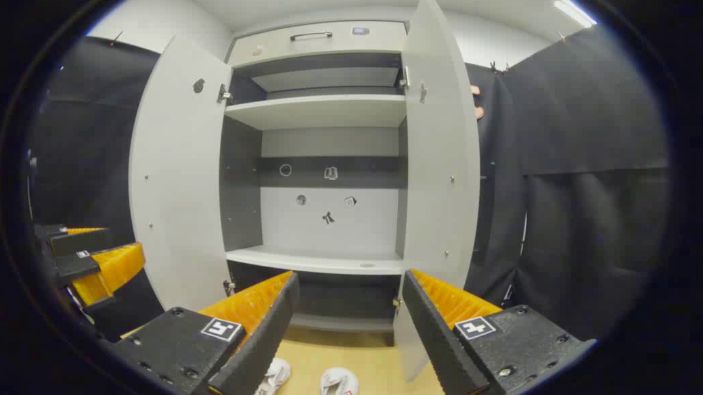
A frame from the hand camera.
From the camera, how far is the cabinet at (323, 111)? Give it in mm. About 543 mm from the camera.
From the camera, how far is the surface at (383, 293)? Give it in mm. About 680 mm from the camera.
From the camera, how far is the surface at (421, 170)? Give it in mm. About 364 mm from the camera.
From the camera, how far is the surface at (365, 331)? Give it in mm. About 470 mm from the camera.
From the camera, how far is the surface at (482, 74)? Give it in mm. About 867 mm from the camera.
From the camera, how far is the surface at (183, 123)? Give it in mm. About 324 mm from the camera.
